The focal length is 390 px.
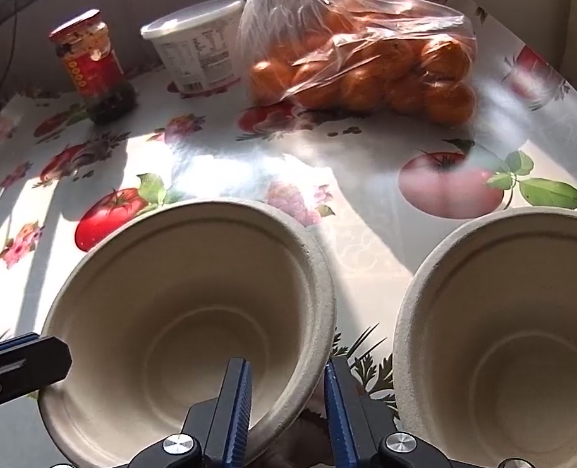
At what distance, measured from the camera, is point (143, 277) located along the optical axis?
185 millimetres

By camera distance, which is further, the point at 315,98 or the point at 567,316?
the point at 315,98

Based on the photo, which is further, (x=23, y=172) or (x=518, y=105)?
(x=23, y=172)

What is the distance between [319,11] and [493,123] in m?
0.169

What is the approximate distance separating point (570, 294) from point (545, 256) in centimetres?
2.2

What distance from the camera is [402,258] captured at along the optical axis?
0.199m

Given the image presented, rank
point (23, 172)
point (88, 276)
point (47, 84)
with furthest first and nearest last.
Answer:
point (47, 84) → point (23, 172) → point (88, 276)

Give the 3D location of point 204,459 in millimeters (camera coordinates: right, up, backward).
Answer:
(-18, -47, -71)

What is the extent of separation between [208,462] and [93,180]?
0.324 metres

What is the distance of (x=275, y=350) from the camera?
0.168 m

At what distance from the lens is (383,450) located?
7.3 centimetres

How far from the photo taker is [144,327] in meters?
0.184

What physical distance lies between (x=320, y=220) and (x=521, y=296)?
123mm

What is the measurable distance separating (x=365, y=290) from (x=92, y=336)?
13.7 centimetres

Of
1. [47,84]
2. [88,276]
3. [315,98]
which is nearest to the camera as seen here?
[88,276]

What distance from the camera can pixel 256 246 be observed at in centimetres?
17.4

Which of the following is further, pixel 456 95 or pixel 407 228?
pixel 456 95

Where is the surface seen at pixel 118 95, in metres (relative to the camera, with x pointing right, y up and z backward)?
(-0.199, 0.169, -0.410)

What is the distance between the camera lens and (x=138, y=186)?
30.0 cm

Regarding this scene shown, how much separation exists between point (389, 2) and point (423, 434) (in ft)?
1.083

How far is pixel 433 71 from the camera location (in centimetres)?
26.0

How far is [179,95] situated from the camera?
16.68 inches

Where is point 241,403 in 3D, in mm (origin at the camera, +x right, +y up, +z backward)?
(-12, -44, -93)
